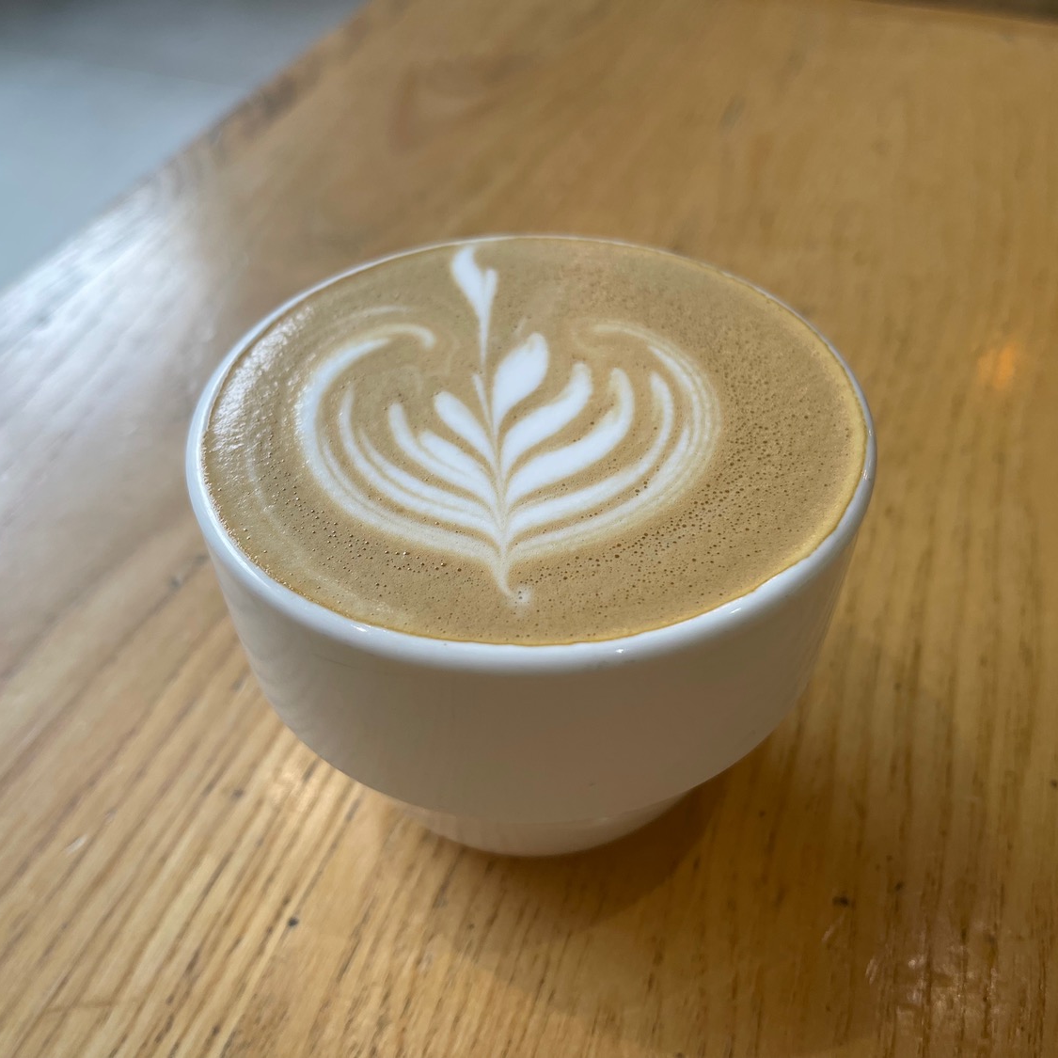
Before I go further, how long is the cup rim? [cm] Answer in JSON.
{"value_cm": 9.0}
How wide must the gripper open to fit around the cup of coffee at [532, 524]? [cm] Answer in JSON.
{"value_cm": 9.5}
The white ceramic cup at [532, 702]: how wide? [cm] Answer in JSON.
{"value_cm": 8.8}
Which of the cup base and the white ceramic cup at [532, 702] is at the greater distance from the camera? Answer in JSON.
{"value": "cup base"}
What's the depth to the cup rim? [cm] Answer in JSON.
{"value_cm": 19.3}
